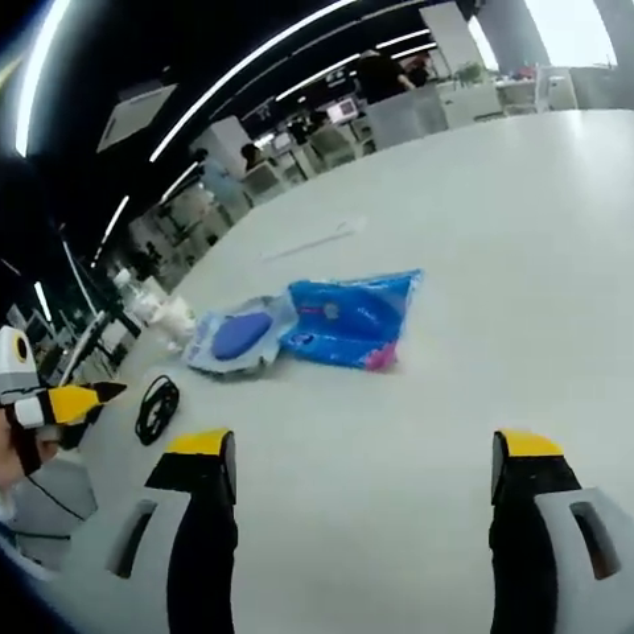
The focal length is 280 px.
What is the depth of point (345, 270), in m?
0.35
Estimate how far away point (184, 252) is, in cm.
441.5
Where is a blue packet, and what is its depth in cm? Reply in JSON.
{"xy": [349, 326], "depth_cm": 25.0}
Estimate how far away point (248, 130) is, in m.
3.04
